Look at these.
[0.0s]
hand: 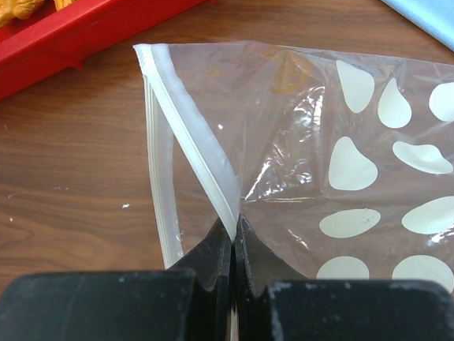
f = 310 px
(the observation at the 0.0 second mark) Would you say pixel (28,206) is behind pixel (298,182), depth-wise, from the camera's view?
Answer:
Yes
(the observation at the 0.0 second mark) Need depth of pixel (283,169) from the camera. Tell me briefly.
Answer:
Pixel (283,169) sits about 9.9 inches away.
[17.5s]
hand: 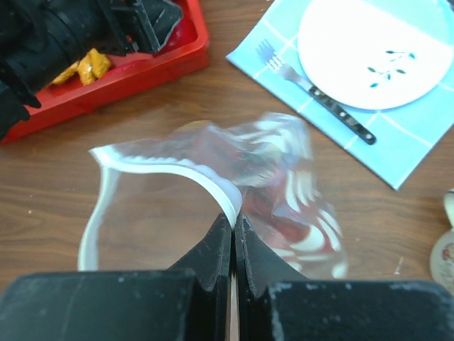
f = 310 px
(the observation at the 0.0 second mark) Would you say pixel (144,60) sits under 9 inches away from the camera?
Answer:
Yes
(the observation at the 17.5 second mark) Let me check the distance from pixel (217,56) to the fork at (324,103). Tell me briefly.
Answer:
Just about 7.2 inches.
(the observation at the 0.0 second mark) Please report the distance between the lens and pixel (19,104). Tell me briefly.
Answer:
Its depth is about 13.7 inches.
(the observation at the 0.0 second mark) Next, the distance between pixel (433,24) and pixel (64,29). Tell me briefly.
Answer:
Around 10.8 inches, point to point.
